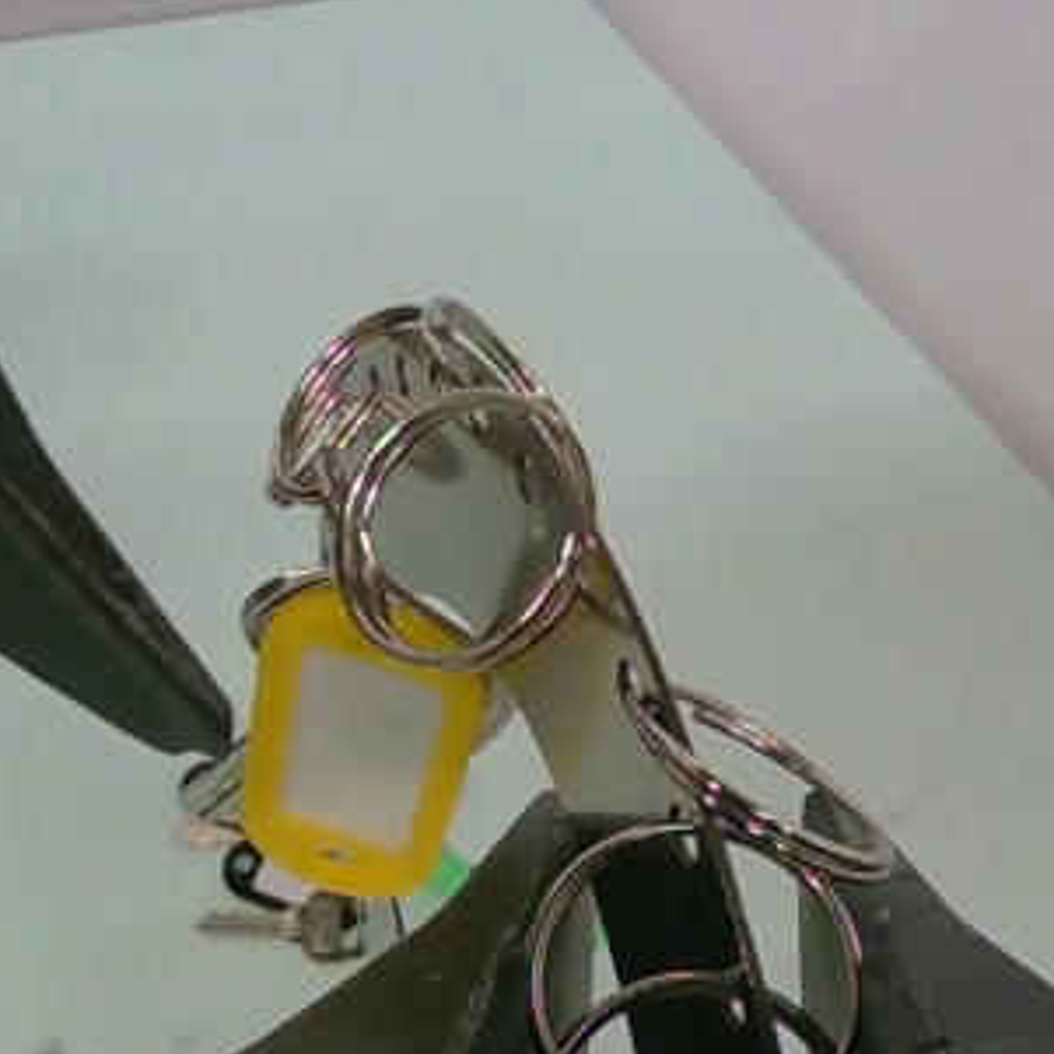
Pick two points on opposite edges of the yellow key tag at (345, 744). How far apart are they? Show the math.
True size ≈ 2.2 cm
Opposite edges: (252, 714), (462, 782)
Size in the image = √((462 − 252)² + (782 − 714)²) = 221 px
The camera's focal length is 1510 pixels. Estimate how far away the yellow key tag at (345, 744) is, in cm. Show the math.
Depth = focal length × true size ÷ size in the image = 1510 × 2.2 ÷ 221 = 15.0 cm
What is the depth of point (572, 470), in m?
0.139
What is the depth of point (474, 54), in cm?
78.9
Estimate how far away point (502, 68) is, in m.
0.790
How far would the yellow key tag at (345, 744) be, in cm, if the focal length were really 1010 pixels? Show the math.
Depth = focal length × true size ÷ size in the image = 1010 × 2.2 ÷ 221 = 10.1 cm
